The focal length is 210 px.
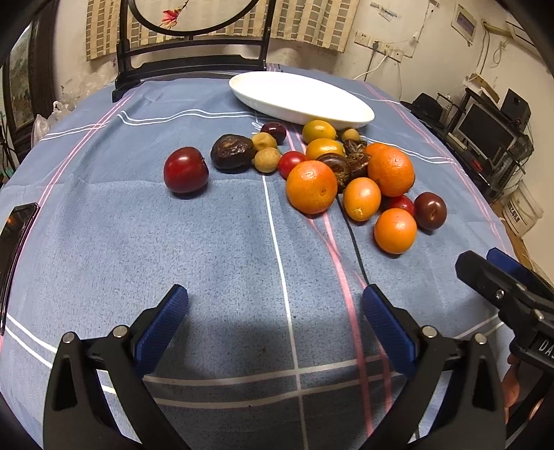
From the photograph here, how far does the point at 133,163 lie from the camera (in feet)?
0.601

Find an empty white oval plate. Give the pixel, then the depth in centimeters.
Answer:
[301, 98], 35.1 centimeters

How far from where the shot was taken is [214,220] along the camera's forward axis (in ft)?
0.514

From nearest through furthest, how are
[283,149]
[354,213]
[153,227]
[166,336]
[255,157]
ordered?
[166,336]
[153,227]
[354,213]
[255,157]
[283,149]

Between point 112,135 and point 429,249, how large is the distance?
1.337 feet

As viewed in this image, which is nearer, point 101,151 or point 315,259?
point 315,259

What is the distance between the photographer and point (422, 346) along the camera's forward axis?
0.056 metres

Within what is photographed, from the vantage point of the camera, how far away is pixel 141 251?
0.130 metres

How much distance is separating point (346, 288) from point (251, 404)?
96 mm

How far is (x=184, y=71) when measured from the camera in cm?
35.9

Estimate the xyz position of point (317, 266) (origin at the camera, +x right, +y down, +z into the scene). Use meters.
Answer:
(0.030, 0.027, 0.144)

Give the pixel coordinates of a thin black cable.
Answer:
[353, 239]

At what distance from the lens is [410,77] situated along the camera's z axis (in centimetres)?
89.2

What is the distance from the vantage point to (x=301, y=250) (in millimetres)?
151

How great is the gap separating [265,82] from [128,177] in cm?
33.0

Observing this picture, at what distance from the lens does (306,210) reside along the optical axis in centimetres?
16.4

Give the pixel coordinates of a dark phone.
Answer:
(14,235)

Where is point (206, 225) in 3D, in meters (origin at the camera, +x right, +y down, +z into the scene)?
(-0.050, -0.002, 0.153)

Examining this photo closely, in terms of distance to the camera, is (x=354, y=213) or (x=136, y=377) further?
(x=354, y=213)

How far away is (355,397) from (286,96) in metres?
0.433

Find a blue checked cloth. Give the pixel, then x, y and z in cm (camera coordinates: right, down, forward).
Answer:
[225, 249], at (-3.3, 1.5, 14.3)
